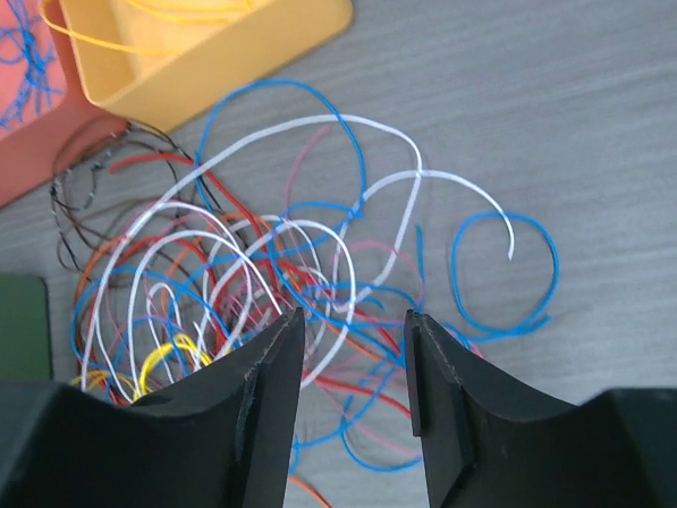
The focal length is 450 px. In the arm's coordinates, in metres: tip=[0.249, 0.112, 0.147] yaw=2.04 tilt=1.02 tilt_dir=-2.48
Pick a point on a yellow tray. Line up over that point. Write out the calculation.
Yellow tray: at (161, 91)
Going straight down, the gripper lands at: (423, 325)
Error right in the image ~ -0.164 m
Error up in the image ~ 0.153 m
Image right, in the arm's axes = (cos(yaw), sin(yaw)) = (cos(2.04), sin(2.04)) = (-0.452, 0.892)
Image up, in the arm's axes = (-sin(yaw), cos(yaw)) = (-0.892, -0.452)
Move = error right * image right + error up * image up = -0.164 * (-0.452, 0.892) + 0.153 * (-0.892, -0.452) = (-0.062, -0.215) m
Target = tip + move = (0.249, 0.112) + (-0.062, -0.215) = (0.187, -0.103) m
Distance to move = sqrt((-0.062)**2 + (-0.215)**2) = 0.224 m
Lined up before moving (within 0.02 m)? 0.224 >= 0.02, so no
